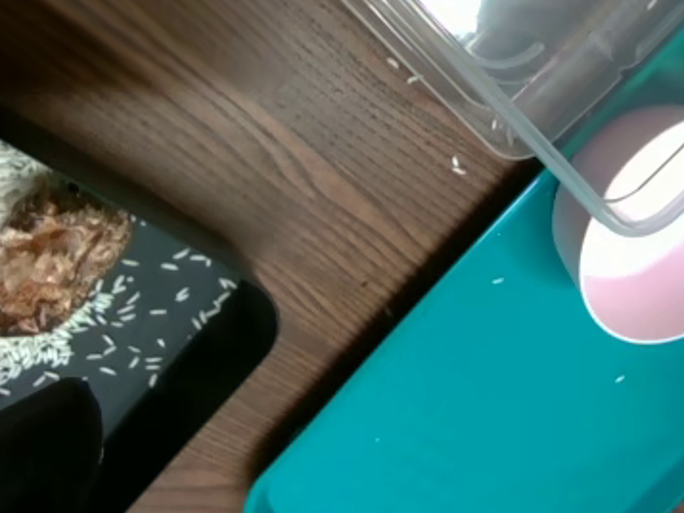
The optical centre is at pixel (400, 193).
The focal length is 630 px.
Determine where the brown chunk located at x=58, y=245 lies with respect to the gripper's fingertips, reporting x, y, z in millimeters with camera axes x right, y up, z backward. (-119, 15, -123)
